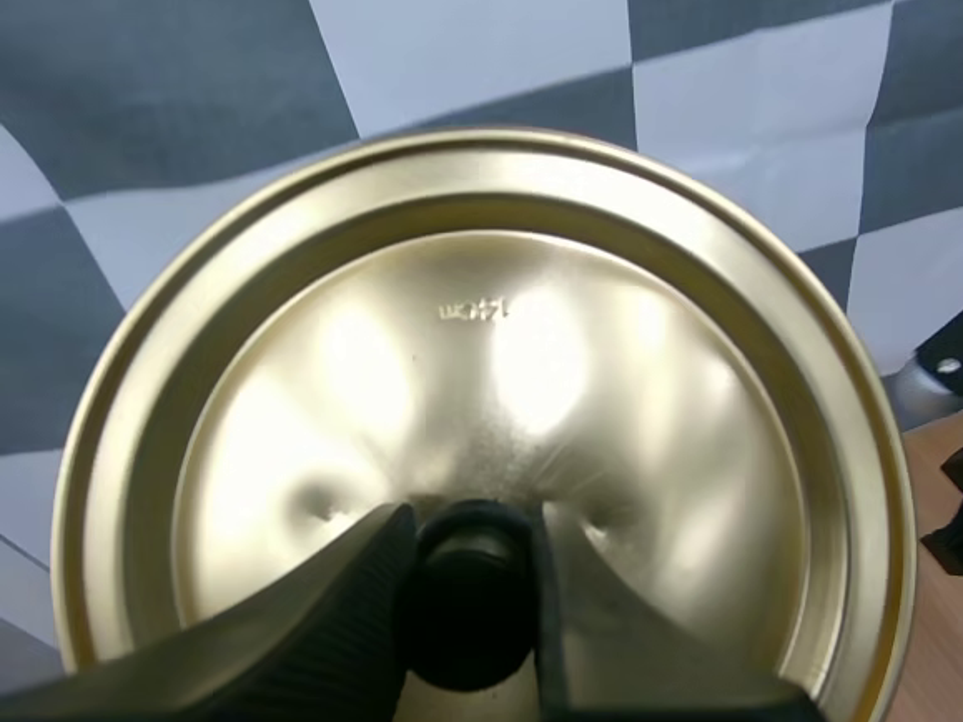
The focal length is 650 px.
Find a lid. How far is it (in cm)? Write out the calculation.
Position in the image: (523, 316)
Edge pixels: (96, 374), (904, 467)
Size in the image = √((904 − 96)² + (467 − 374)²) = 813 px
Actual size ≈ 18.2 cm
Distance = focal length × actual size ÷ size in the image = 650 × 18.2 ÷ 813 = 14.6 cm
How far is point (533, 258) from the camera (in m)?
0.156
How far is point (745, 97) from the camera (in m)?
0.353
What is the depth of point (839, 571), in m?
0.146
